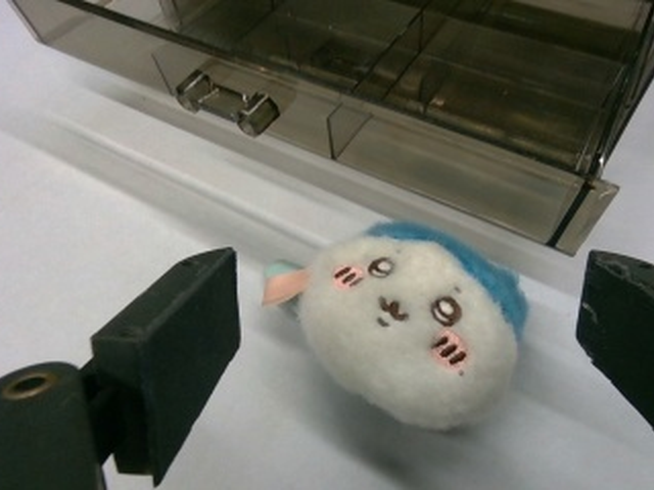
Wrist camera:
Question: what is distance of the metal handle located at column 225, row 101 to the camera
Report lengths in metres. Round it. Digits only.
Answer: 0.14

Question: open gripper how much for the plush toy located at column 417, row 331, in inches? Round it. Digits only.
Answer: 2

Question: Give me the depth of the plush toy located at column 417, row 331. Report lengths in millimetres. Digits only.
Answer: 107

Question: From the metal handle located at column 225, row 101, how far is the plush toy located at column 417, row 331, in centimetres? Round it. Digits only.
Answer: 9

